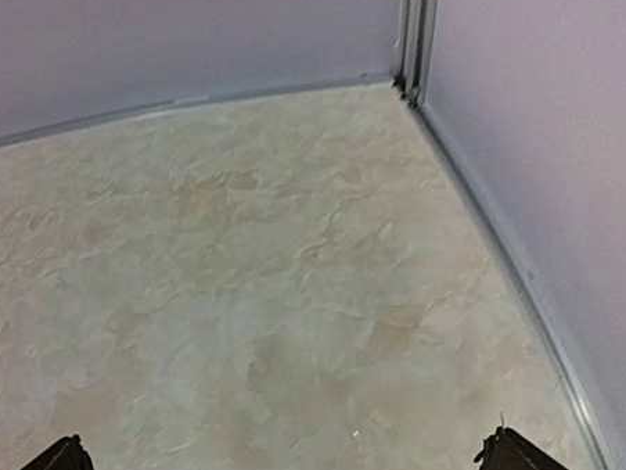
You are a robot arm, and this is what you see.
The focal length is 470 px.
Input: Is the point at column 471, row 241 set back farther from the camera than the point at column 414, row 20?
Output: no
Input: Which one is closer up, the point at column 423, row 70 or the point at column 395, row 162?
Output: the point at column 395, row 162
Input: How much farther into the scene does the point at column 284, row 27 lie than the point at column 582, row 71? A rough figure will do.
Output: 22 centimetres
